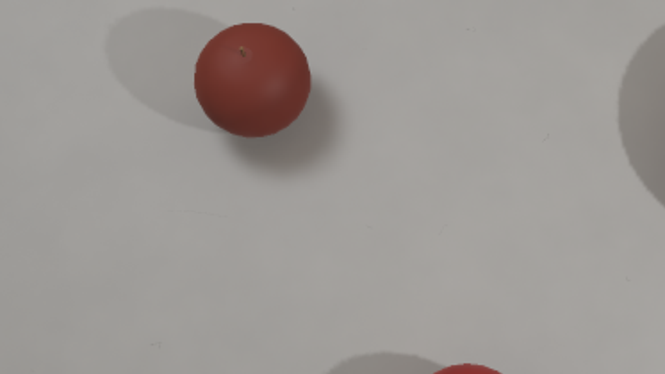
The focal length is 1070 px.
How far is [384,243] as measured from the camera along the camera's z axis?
766 millimetres

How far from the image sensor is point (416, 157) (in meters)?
0.79

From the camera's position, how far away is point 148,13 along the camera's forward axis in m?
0.85

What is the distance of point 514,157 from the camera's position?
77.9 centimetres

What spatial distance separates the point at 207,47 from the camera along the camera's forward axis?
2.500 ft

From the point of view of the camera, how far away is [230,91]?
74.3cm
